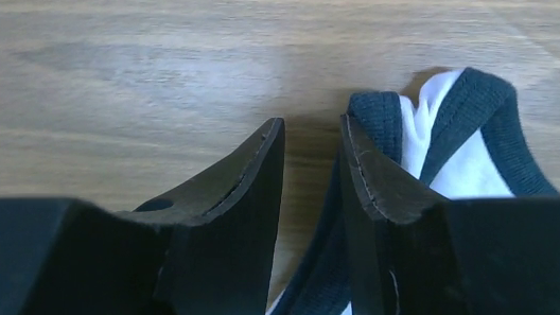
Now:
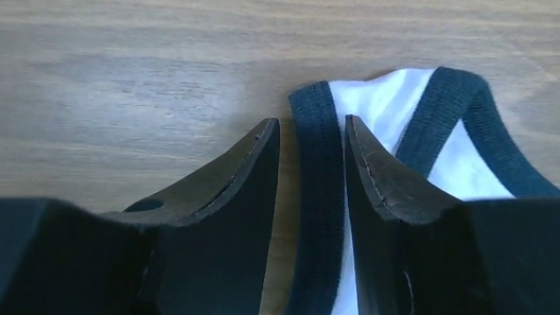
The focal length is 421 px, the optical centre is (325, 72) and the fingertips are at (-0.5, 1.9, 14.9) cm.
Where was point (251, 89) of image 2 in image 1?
[233, 77]
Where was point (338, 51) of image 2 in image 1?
[324, 37]
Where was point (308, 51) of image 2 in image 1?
[291, 37]
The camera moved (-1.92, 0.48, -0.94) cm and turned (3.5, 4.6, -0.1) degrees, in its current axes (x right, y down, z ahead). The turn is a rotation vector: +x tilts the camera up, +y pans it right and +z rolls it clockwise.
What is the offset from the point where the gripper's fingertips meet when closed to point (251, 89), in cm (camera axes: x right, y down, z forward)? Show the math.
Match in image 1: (233, 77)
Lens distortion: small
Without the rotation = (233, 77) rotated by (-3.5, -4.6, 0.1) degrees = (197, 103)
Parallax in x = 197 - 251 = -54 px
Pixels from centre = 197 - 325 = -128 px
Depth = (focal length * move right - pixels from centre * move ahead) / parallax = (421 * (-1.92) - (-128) * (-0.94)) / (-54) = (-808.32 - 120.32) / (-54) = -928.64 / (-54) = 17.2 cm
Right of the camera = (x - centre x) * depth / focal length = (251 - 325) * 17.2 / 421 = -3.0 cm
Down from the camera = (y - centre y) * depth / focal length = (89 - 72) * 17.2 / 421 = 0.7 cm
Offset = (right, down, depth) - fingertips = (-3.0, 0.7, 17.2) - (-0.5, 1.9, 14.9) = (-2.5, -1.2, 2.3) cm
If I closed now, would that point be between the fingertips? no
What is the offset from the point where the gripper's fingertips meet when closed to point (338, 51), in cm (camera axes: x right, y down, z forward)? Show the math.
Match in image 1: (324, 37)
Lens distortion: small
Without the rotation = (324, 37) rotated by (-3.5, -4.6, 0.1) degrees = (290, 63)
Parallax in x = 290 - 338 = -48 px
Pixels from centre = 290 - 325 = -35 px
Depth = (focal length * move right - pixels from centre * move ahead) / parallax = (421 * (-1.92) - (-35) * (-0.94)) / (-48) = (-808.32 - 32.9) / (-48) = -841.22 / (-48) = 17.5 cm
Right of the camera = (x - centre x) * depth / focal length = (338 - 325) * 17.5 / 421 = 0.5 cm
Down from the camera = (y - centre y) * depth / focal length = (51 - 72) * 17.5 / 421 = -0.9 cm
Offset = (right, down, depth) - fingertips = (0.5, -0.9, 17.5) - (-0.5, 1.9, 14.9) = (1.0, -2.8, 2.6) cm
If I closed now, would that point be between the fingertips? no
